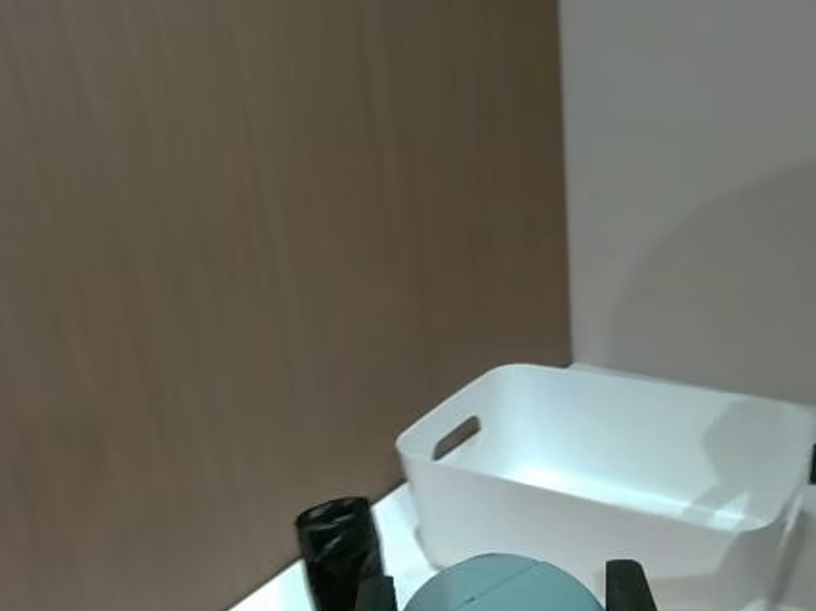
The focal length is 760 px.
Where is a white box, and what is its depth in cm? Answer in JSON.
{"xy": [576, 468], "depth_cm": 73.2}
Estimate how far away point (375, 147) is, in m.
0.662
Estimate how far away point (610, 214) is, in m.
0.905
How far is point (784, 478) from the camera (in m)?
0.613
